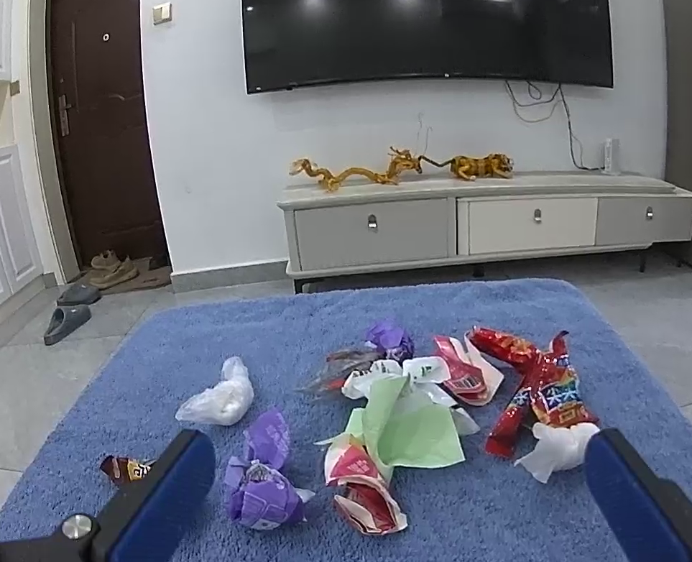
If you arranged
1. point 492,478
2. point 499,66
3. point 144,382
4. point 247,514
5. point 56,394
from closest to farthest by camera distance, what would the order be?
point 247,514 < point 492,478 < point 144,382 < point 56,394 < point 499,66

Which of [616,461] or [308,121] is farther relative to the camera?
[308,121]

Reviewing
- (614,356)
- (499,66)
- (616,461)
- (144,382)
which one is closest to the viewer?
(616,461)

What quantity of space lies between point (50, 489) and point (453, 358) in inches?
14.94

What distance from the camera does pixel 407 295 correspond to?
55.3 cm

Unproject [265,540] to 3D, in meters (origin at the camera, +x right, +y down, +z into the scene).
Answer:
(-0.056, 0.165, 0.246)

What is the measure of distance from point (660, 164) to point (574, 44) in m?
0.80

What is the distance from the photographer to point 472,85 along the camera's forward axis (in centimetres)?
167.2

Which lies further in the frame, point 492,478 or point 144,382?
point 144,382

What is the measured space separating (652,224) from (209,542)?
201.4 cm

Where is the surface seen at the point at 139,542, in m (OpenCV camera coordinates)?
(-0.042, 0.049, 0.068)

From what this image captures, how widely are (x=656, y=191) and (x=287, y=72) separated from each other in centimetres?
164.7

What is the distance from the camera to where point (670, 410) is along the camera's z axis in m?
0.29

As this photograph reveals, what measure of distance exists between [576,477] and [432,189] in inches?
55.42

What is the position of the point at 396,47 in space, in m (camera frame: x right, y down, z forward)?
(0.174, -0.925, 1.562)

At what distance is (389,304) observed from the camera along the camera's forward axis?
0.54 metres

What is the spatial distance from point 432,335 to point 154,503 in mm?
402

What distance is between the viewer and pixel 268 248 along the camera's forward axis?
193.4 cm

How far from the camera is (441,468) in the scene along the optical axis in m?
0.29

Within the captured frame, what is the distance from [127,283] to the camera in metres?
2.16

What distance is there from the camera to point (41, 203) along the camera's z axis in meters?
2.21

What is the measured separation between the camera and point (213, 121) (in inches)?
67.89

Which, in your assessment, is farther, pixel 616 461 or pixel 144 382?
pixel 144 382
